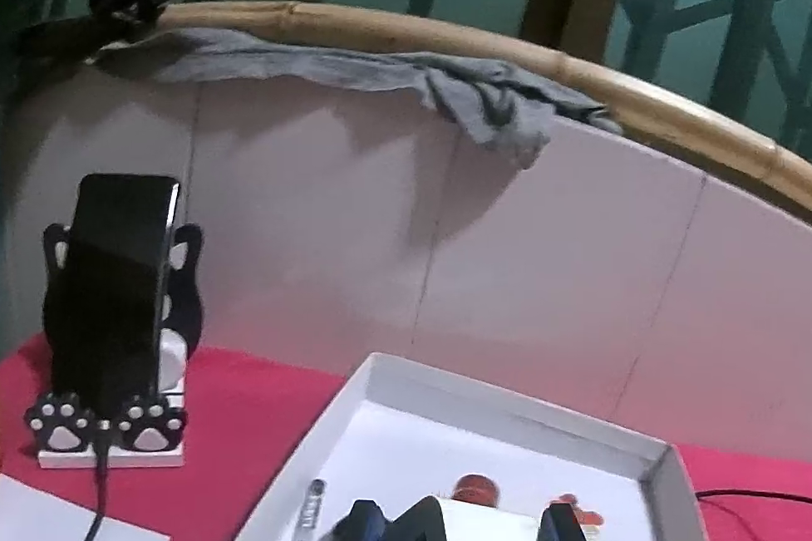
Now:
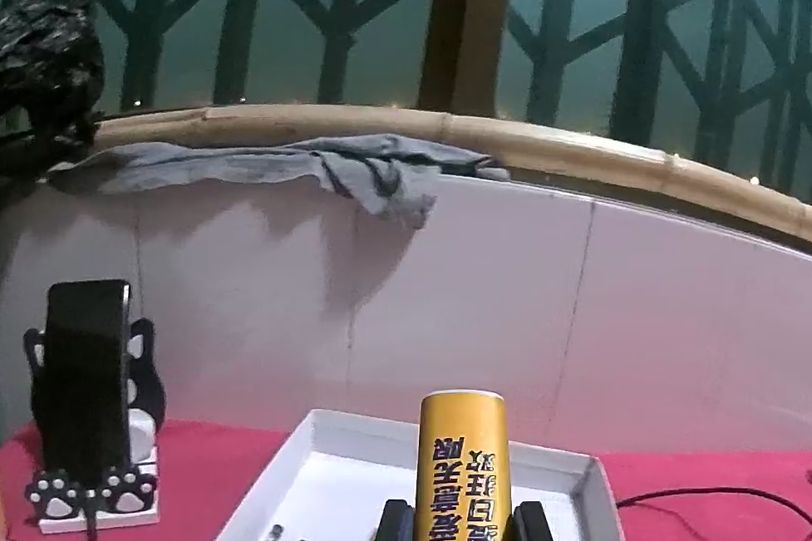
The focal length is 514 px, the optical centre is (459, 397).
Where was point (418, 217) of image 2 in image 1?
[529, 155]
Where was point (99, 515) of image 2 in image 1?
[112, 451]
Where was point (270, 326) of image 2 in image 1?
[336, 252]
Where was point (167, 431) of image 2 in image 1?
[200, 360]
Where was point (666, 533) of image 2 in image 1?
[728, 533]
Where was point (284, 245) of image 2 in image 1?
[367, 163]
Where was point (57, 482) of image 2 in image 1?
[66, 408]
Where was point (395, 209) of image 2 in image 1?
[505, 141]
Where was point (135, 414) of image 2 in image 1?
[167, 335]
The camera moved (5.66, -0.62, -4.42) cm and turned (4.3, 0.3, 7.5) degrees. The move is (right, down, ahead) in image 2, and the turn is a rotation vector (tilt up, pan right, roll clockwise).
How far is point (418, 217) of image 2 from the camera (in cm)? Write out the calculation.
Same point in image 1: (529, 155)
Lens distortion: too large to triangulate
Estimated depth: about 37.3 cm
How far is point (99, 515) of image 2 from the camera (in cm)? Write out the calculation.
Same point in image 1: (112, 451)
Lens distortion: too large to triangulate
Estimated depth: about 29.8 cm
